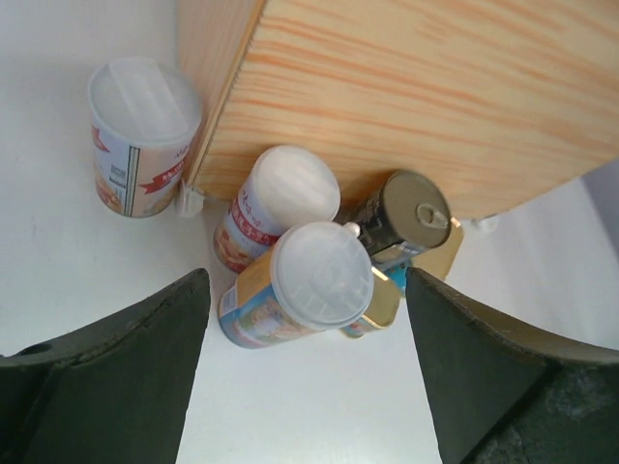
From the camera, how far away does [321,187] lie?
26.7cm

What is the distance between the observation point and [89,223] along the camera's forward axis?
0.304m

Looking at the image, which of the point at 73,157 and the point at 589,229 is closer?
the point at 73,157

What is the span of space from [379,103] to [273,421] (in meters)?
0.263

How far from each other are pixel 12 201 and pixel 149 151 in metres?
0.143

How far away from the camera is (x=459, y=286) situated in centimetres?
46.2

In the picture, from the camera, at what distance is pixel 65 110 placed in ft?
1.073

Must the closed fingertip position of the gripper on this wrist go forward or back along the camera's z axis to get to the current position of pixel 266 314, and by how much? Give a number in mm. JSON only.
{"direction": "forward", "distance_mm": 82}

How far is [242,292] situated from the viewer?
267 mm

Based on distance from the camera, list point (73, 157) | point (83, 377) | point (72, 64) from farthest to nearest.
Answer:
point (72, 64) > point (73, 157) > point (83, 377)

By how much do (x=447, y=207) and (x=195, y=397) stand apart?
26.9 cm

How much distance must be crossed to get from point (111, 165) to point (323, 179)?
145 mm

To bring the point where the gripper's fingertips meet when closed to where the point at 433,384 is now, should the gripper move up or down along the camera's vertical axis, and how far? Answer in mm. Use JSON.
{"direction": "down", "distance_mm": 29}

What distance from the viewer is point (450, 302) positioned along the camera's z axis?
0.106 m

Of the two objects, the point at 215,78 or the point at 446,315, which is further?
the point at 215,78

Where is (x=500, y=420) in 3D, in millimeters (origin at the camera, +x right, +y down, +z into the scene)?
(39, 39, 77)

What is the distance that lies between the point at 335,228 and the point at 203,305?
112mm

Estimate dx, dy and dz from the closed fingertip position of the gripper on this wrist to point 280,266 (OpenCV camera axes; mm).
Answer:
(-15, 0, 60)

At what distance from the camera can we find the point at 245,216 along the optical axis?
26.8cm

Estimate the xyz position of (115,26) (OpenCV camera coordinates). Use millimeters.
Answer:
(-200, -210, 379)

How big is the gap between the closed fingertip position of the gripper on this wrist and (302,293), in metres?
0.060

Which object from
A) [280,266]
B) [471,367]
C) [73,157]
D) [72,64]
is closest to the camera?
[471,367]

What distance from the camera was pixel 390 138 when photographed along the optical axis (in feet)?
0.953

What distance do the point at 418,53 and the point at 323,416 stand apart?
29.5 centimetres

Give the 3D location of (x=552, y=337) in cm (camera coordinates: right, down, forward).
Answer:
(5.3, 2.3, 8.3)

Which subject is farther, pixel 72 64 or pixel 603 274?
pixel 603 274

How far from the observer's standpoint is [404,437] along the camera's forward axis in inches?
14.10
